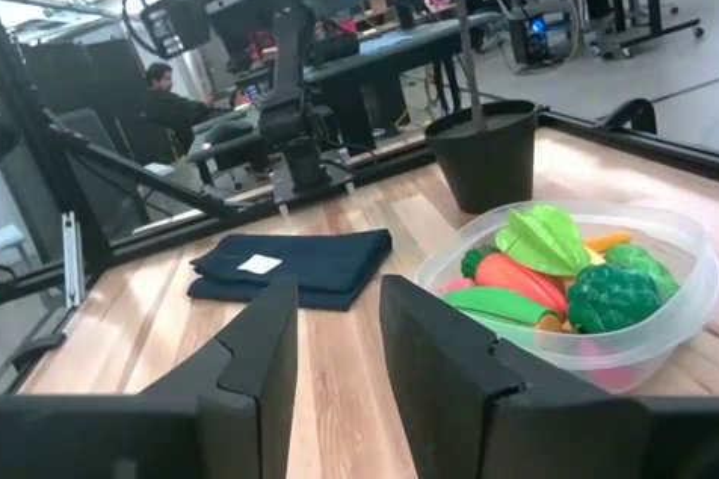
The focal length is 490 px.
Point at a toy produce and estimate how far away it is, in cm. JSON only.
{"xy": [497, 304], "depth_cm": 31.5}
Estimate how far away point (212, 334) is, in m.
0.498
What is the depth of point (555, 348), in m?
0.270
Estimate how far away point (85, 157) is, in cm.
74.9
